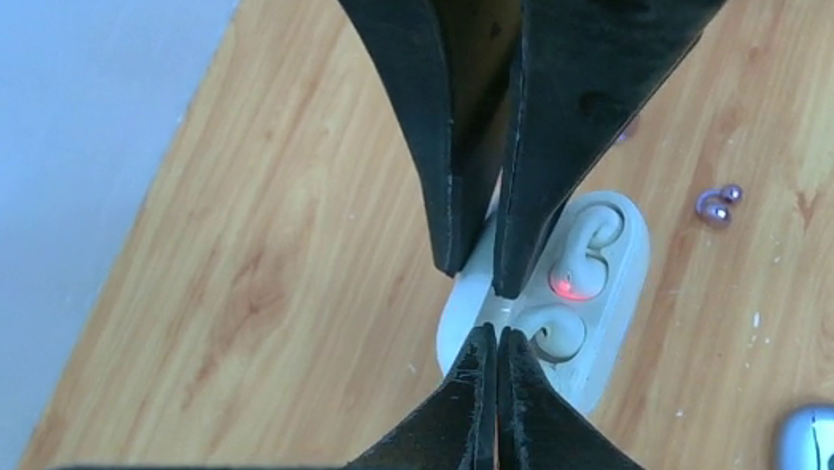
forward gap from the gripper tips along the approach axis to the white earbud at <578, 274>	0.027m.
the white earbud at <578, 274> sideways correction	Right 0.020m.
